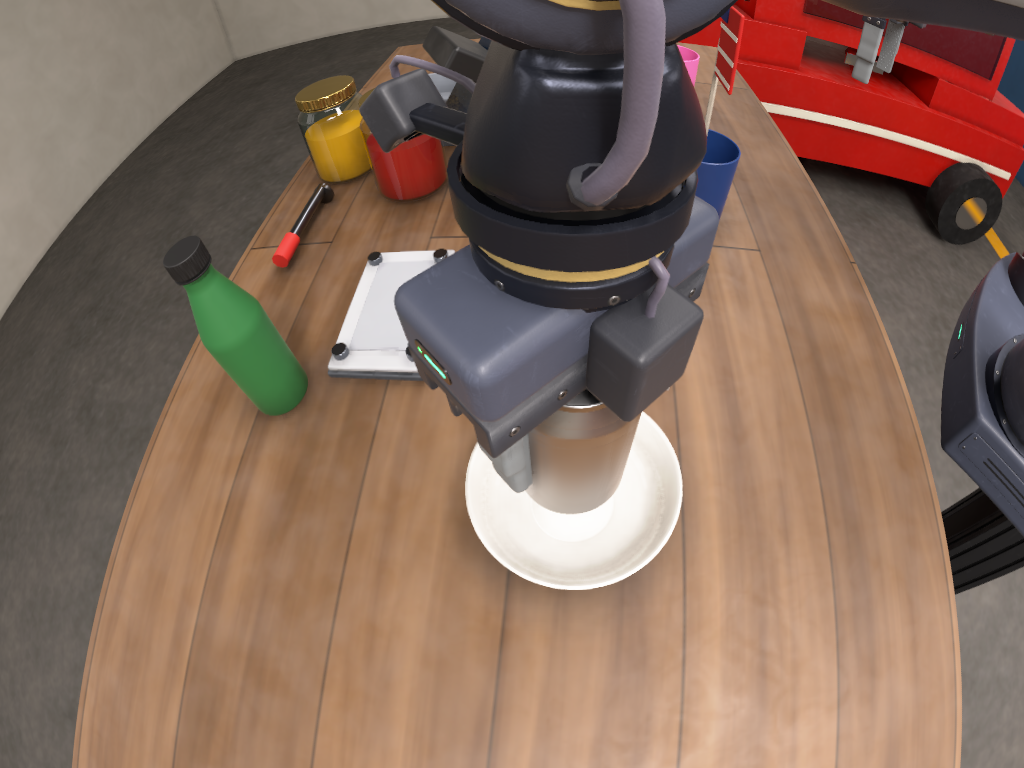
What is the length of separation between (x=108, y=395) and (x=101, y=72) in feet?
10.924

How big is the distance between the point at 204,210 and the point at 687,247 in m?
2.932

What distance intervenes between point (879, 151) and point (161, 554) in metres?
2.680

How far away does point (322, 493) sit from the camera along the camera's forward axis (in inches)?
15.30

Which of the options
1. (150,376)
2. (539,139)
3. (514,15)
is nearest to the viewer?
(514,15)

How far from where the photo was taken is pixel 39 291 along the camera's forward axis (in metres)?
2.168

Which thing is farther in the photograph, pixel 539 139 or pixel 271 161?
pixel 271 161

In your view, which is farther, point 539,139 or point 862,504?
point 862,504

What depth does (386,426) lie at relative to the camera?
0.421 metres

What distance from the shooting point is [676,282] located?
0.543 ft

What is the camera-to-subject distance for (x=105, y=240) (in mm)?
2325

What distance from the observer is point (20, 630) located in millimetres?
1032

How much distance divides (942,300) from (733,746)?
2.274 meters

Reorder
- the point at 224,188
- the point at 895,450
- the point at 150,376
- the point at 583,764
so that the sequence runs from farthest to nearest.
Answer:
the point at 224,188, the point at 150,376, the point at 895,450, the point at 583,764

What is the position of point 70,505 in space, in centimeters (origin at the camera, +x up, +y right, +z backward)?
(-47.3, -171.8, -132.9)

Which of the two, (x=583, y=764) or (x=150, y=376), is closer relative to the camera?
(x=583, y=764)

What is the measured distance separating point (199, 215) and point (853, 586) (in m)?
3.021

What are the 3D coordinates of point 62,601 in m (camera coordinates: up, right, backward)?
(-0.782, -1.616, -1.117)

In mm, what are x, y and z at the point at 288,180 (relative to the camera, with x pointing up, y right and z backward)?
(1098, -1206, -2314)

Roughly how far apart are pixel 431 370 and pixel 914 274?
242.0 cm

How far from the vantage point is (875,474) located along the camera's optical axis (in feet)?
1.162

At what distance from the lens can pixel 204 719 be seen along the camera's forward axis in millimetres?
279

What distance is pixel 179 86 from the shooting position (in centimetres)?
351.4
